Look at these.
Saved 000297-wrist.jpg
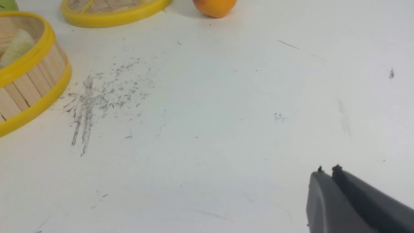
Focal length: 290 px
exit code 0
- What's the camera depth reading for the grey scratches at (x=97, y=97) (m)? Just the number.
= 0.356
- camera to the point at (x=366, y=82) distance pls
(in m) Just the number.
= 0.324
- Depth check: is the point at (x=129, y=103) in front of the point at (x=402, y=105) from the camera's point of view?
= no
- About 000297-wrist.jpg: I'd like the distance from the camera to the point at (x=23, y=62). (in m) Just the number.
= 0.304
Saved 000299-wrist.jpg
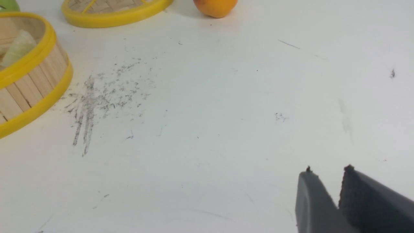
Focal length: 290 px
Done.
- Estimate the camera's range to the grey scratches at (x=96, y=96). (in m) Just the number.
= 0.366
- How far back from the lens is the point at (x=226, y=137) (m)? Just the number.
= 0.288
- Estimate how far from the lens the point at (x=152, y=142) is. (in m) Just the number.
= 0.299
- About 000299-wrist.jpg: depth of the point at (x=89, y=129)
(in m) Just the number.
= 0.326
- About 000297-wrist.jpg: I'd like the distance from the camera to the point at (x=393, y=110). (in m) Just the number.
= 0.291
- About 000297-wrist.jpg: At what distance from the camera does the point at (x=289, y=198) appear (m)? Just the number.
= 0.235
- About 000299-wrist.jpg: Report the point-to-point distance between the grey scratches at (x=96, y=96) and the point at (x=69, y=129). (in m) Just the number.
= 0.056
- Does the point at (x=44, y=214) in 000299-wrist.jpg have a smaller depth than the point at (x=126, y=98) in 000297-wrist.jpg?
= yes
